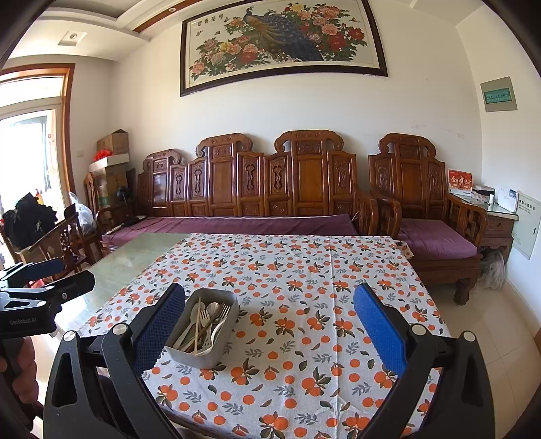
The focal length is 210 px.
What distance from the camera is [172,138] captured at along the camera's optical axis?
1.727m

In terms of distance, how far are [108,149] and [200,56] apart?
137.3 cm

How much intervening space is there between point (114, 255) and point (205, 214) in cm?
95.5

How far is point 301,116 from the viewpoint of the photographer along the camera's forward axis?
4.705 feet

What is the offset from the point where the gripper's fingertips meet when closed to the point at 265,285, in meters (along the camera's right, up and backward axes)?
(-0.012, -0.135, -0.480)

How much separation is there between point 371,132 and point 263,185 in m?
0.952

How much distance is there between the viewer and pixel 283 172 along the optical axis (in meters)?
1.539

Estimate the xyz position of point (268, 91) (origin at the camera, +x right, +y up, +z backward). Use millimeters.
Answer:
(-6, 1090, -1412)

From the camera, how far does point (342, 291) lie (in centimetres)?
54.4

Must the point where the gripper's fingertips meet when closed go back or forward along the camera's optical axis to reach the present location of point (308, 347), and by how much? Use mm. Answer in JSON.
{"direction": "forward", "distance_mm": 253}

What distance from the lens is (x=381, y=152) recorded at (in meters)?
1.336

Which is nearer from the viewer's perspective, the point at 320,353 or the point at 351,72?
the point at 320,353

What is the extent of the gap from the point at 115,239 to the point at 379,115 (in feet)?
7.682

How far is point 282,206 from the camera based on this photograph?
5.141 feet

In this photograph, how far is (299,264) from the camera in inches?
27.72

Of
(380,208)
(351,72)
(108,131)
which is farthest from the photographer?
(108,131)

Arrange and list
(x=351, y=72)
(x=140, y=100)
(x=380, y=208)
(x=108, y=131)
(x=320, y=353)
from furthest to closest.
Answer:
1. (x=108, y=131)
2. (x=140, y=100)
3. (x=351, y=72)
4. (x=380, y=208)
5. (x=320, y=353)

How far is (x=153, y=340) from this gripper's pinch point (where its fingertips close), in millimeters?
79

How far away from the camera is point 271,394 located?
0.283m

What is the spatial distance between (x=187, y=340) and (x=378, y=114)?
176.4cm

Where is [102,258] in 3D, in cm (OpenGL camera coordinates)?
(-84.9, -15.8, -80.6)

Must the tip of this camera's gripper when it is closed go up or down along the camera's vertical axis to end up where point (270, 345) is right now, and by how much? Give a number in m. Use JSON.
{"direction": "down", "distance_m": 0.217}

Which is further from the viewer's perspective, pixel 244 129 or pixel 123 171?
pixel 123 171

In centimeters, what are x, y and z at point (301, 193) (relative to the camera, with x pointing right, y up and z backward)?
(23.5, 25.4, -152.3)

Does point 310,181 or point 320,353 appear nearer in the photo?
point 320,353

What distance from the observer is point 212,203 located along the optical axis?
1.707 m

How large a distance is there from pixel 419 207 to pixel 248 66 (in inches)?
70.23
